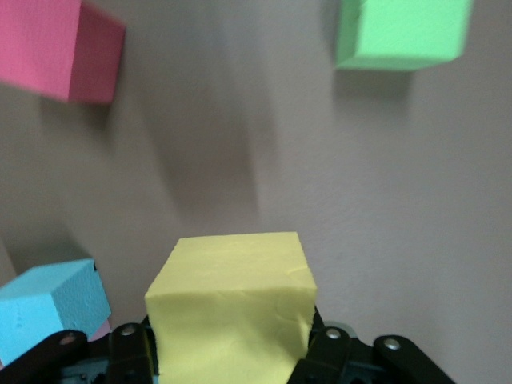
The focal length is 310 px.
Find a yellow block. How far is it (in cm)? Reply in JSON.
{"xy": [230, 300], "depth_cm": 11.2}
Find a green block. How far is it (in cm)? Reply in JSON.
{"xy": [392, 35], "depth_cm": 17.5}
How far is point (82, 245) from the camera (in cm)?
27.9
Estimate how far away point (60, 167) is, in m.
0.261
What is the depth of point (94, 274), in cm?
27.9
